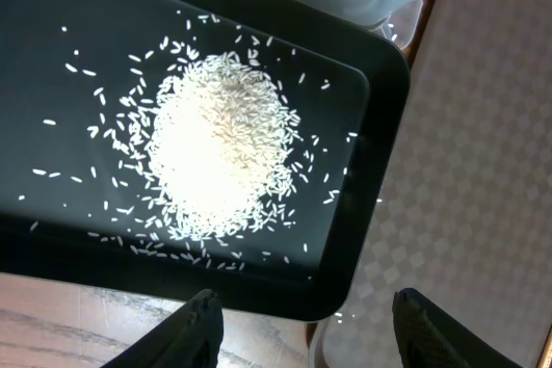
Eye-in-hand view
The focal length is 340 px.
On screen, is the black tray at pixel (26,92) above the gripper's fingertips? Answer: Yes.
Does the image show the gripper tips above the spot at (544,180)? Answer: No.
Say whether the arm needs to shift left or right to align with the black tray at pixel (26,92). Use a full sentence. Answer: Relative to my fingers, the black tray at pixel (26,92) is on my left.
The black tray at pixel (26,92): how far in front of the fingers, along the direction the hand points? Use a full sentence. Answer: Along the gripper's pointing direction, the black tray at pixel (26,92) lies ahead of the fingertips by 13 cm.
